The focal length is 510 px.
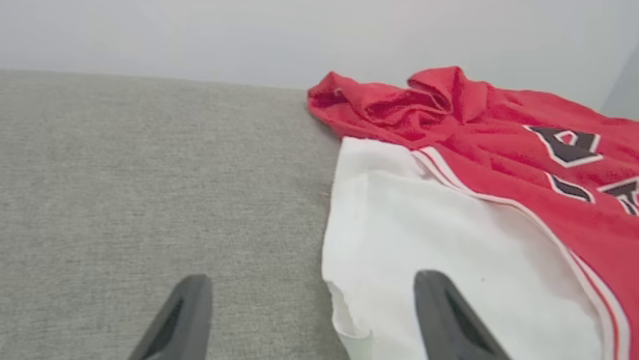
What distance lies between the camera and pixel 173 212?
24.5 centimetres

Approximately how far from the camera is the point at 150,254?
0.720ft

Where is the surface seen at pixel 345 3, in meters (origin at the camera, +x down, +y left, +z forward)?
(-0.191, -0.027, 0.562)

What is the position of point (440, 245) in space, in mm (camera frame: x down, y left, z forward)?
(30, -56, 235)

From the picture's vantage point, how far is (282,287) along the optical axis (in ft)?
0.707

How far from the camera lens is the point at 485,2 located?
611 mm

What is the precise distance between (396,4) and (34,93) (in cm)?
39.4

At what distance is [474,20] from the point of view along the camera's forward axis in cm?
61.9

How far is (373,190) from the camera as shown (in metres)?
0.253

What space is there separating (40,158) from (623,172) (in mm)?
353

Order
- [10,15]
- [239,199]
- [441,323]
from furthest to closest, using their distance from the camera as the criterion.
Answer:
[10,15] → [239,199] → [441,323]

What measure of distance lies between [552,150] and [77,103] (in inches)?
12.17

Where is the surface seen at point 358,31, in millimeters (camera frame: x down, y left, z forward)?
(-167, -43, 585)

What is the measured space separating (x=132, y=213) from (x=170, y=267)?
0.042 meters

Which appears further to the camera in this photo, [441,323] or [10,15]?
[10,15]

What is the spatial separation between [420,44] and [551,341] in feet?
1.550

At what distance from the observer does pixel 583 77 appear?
2.384ft

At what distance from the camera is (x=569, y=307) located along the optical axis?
0.211 m

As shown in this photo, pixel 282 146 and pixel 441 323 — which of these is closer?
pixel 441 323

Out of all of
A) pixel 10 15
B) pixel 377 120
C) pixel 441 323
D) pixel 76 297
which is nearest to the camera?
pixel 441 323

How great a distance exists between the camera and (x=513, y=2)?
0.623 m
